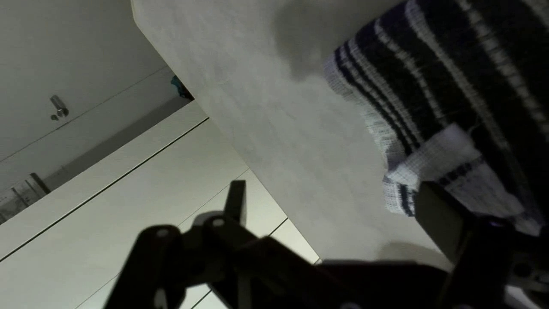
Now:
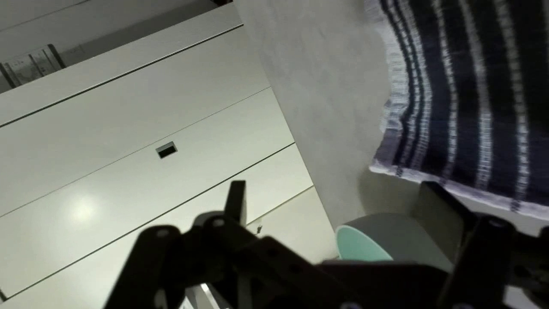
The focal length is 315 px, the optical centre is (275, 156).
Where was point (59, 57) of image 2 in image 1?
[43, 184]
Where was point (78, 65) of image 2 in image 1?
[60, 189]
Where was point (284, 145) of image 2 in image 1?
[283, 216]
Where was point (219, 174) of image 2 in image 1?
hidden
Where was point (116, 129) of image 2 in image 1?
[107, 244]
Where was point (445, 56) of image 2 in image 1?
[439, 118]
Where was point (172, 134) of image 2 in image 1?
hidden
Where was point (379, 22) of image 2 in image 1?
[350, 95]
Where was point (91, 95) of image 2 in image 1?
[76, 216]
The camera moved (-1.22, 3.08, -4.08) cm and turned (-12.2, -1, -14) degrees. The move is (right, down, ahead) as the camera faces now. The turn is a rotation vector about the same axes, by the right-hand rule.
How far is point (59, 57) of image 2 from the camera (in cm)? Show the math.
Same point in image 1: (43, 184)
Lens distortion: small
With the camera's turn undone = (43, 184) rotated by (12.2, 1, 14) degrees = (55, 60)
Parallax in x = 55 - 59 = -4 px, too small to triangulate
Depth by eye ≈ 252.4 cm
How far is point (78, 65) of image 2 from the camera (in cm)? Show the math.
Same point in image 1: (60, 189)
Lens distortion: small
With the camera's turn undone = (60, 189) rotated by (12.2, 1, 14) degrees = (71, 69)
Parallax in x = 71 - 78 = -7 px, too small to triangulate
Depth by eye ≈ 148.1 cm
